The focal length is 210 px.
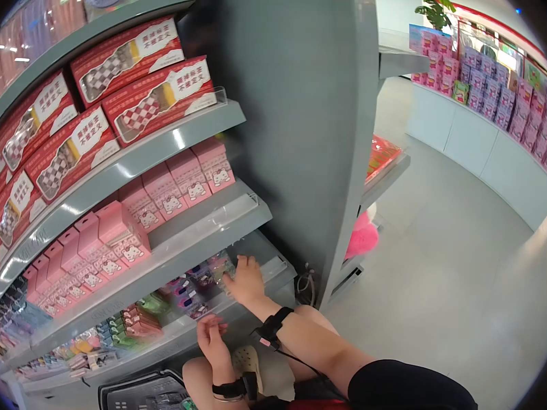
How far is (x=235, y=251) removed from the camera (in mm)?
766

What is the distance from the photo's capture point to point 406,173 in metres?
1.783

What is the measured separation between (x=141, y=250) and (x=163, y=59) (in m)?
0.407

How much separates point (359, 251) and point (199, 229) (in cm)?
40.9

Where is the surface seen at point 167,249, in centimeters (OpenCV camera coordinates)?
(-24.5, 10.3, 43.4)

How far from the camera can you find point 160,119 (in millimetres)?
306

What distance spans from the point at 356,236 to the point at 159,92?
53.0cm

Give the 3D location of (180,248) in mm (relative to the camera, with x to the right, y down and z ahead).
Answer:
(-212, 99, 440)

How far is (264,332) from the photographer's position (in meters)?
0.392

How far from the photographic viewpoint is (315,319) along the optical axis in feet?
1.356

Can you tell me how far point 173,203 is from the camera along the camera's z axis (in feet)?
1.634

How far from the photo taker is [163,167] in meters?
0.476

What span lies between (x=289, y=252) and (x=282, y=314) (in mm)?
377

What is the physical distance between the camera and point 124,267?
1.290 ft

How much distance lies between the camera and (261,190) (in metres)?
0.668

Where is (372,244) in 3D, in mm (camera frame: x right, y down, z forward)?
(269, 104, 520)
